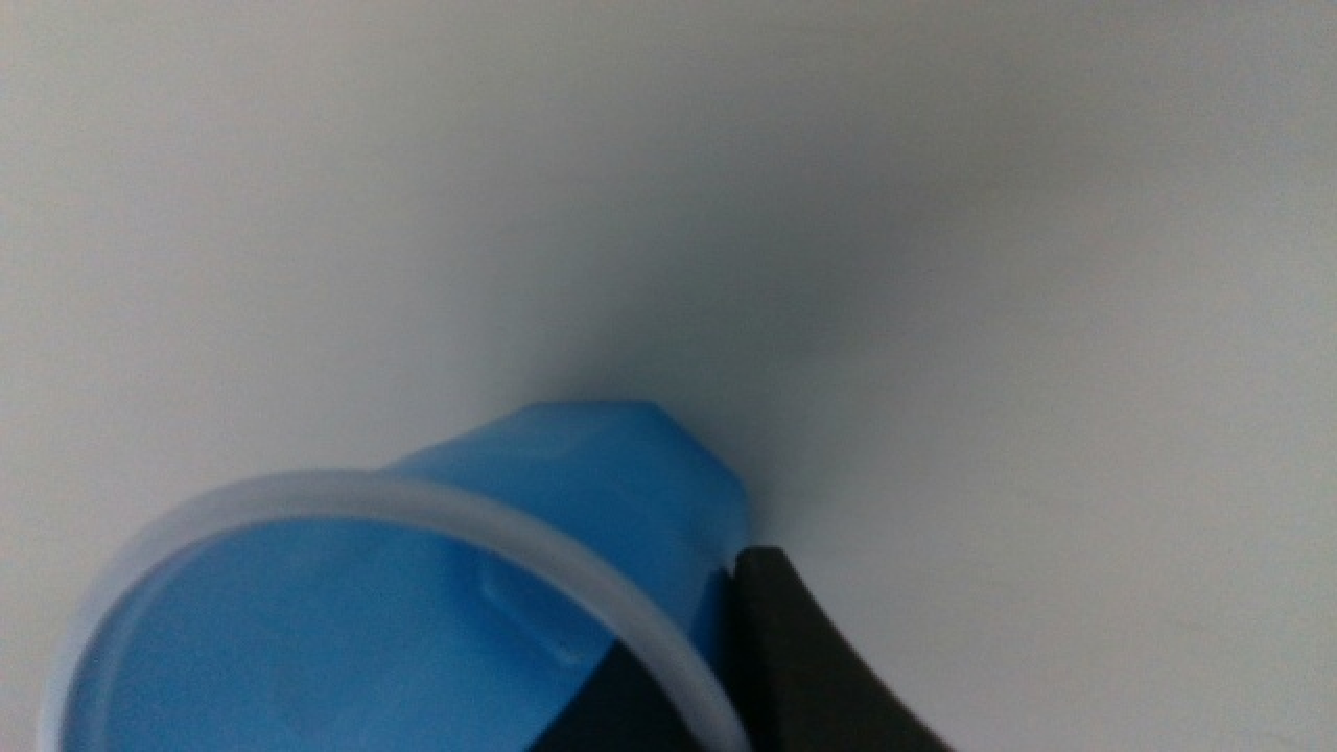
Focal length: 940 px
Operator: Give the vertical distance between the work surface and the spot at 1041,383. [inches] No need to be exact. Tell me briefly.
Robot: It's 0 inches up.
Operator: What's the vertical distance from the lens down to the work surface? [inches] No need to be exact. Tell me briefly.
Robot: It's 6 inches up.
